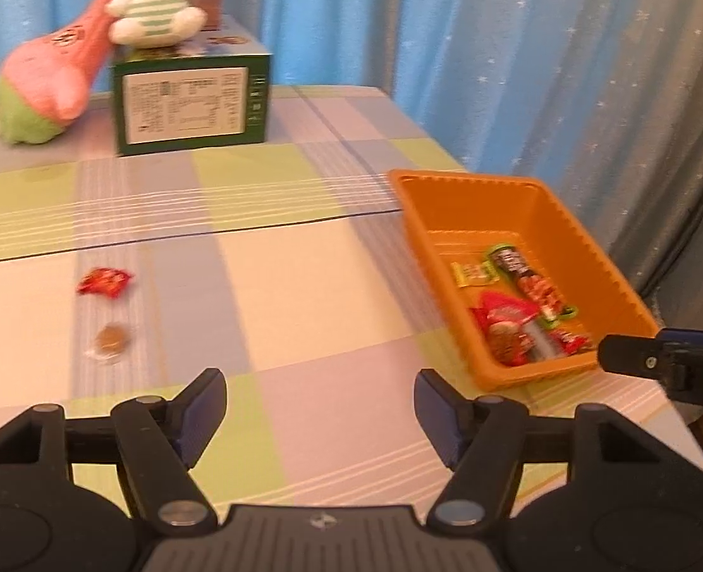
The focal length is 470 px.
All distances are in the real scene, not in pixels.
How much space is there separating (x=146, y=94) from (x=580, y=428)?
22.42 inches

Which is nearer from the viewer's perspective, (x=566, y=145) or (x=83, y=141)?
(x=83, y=141)

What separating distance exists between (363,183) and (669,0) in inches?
35.84

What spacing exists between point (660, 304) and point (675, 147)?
454 mm

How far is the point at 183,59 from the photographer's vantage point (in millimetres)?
491

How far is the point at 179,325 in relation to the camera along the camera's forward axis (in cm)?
37.7

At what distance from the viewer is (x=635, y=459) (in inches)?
2.97

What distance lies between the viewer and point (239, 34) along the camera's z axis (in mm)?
595

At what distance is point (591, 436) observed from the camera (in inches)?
3.12

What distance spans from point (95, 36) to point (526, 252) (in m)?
0.64

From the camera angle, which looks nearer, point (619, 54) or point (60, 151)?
point (60, 151)

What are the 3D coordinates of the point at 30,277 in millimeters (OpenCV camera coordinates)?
(-302, -5, 372)

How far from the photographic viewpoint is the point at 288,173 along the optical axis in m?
0.57

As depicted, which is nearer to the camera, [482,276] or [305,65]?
[482,276]

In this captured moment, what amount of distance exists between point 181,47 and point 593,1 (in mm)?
858

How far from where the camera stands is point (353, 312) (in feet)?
1.41

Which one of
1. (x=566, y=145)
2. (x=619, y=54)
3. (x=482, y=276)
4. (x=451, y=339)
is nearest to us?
(x=451, y=339)

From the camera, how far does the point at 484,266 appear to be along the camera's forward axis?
19.41 inches

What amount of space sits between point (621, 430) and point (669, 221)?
140.8 cm

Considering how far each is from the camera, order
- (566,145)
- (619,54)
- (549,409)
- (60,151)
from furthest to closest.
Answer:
(566,145) > (619,54) > (60,151) > (549,409)

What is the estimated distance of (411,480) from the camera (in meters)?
0.32

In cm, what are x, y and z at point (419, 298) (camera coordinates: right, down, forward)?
(6.6, 1.3, 45.5)

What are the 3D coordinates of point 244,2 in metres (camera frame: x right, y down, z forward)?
(-0.179, -0.487, 0.695)
